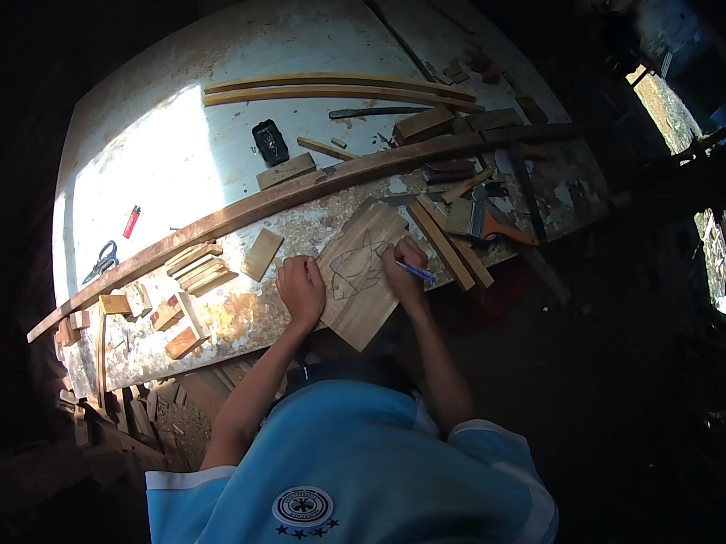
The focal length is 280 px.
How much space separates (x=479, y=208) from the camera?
1.582 feet

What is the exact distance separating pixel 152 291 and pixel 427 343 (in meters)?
0.591

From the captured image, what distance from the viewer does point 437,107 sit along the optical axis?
0.507m

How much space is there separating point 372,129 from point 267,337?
19.13 inches

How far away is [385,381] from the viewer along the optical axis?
1190 mm

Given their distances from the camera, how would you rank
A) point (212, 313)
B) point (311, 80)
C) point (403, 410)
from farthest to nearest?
point (311, 80) > point (212, 313) > point (403, 410)

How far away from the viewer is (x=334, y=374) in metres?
1.263

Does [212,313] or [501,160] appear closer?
[212,313]

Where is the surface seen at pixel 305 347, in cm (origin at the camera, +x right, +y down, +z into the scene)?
(-27.3, 35.6, 126.6)

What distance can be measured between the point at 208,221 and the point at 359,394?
0.413 meters

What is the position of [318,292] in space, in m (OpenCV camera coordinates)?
(-0.074, 0.034, 0.454)

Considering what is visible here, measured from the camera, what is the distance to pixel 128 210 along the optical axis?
53.0cm

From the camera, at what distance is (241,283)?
0.503 m

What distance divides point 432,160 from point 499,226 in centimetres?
18.8

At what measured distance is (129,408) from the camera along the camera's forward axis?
1.132 metres

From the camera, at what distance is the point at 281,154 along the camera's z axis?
533 mm

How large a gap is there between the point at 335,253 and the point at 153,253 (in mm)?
390

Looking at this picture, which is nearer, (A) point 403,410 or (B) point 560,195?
(A) point 403,410

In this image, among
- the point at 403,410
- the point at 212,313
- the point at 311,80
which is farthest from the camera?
the point at 311,80

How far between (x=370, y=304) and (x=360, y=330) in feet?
0.161

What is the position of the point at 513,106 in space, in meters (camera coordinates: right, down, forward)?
(0.423, -0.466, 0.598)

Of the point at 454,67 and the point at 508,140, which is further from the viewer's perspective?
the point at 454,67

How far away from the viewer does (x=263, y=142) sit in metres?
0.528
